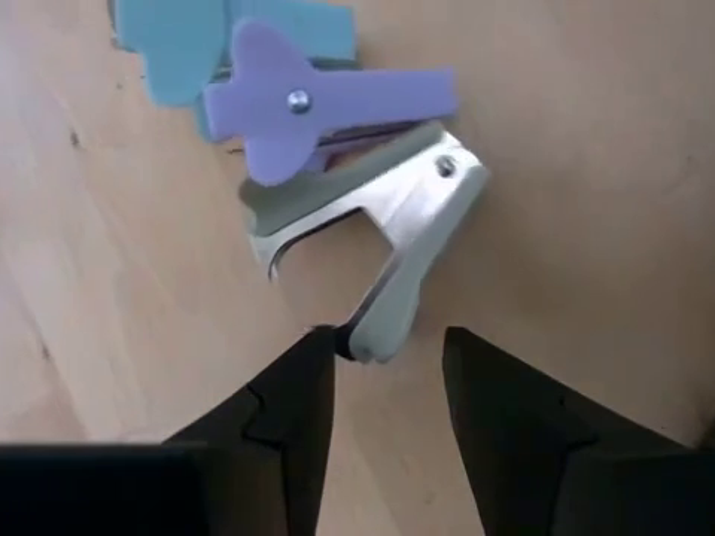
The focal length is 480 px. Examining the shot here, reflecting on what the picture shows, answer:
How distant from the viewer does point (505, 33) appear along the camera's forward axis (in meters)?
0.115

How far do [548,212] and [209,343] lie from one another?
0.103m

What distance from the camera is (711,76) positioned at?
0.104 meters

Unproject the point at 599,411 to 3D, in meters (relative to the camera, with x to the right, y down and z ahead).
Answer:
(0.034, 0.020, 0.068)

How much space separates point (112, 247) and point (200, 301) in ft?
0.119

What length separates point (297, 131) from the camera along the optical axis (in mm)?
95

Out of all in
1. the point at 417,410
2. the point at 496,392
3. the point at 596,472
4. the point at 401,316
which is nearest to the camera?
the point at 596,472

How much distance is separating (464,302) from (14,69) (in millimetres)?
166

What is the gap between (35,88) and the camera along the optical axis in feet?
0.517

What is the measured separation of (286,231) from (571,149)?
69mm

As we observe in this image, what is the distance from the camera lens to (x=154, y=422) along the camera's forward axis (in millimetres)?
156

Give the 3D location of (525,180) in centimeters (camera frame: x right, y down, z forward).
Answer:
(4.0, -2.1, 11.7)

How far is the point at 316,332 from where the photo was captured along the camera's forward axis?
100 mm

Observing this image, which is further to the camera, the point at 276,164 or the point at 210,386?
the point at 210,386

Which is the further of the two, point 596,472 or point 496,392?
point 496,392

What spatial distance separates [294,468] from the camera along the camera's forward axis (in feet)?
0.209

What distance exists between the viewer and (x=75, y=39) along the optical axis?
0.495 ft

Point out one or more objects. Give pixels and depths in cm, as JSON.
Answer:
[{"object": "bare tabletop", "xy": [590, 179], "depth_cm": 11.3}, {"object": "staple remover", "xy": [414, 191], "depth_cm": 10.4}]
